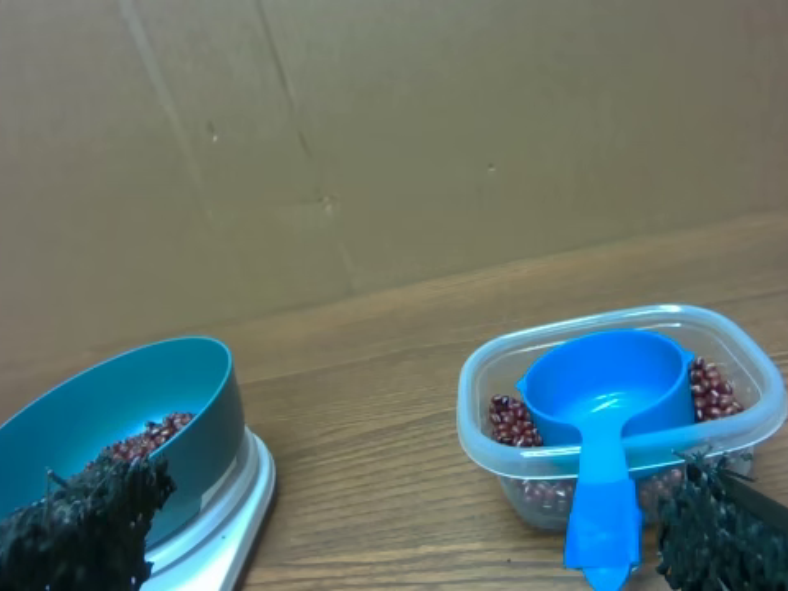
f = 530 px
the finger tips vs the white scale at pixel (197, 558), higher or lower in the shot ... higher
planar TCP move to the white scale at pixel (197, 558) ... 13 cm to the left and 20 cm down
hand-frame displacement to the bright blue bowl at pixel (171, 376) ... 19 cm to the left, 16 cm down and 27 cm forward
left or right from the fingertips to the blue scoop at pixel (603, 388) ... right
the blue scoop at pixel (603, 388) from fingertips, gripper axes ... 11 cm to the right, 12 cm down and 20 cm forward
